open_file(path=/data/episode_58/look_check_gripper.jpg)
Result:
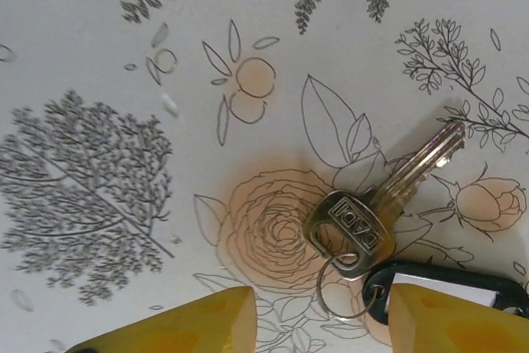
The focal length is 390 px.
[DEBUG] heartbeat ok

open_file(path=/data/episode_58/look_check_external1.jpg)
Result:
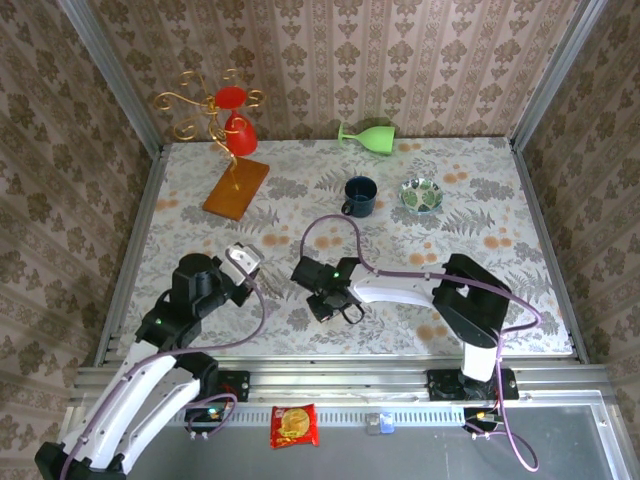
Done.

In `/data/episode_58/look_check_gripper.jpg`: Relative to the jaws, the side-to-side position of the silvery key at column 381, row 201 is 1.6 cm right.
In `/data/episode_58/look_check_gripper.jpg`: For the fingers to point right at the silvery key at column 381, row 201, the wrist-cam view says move up.
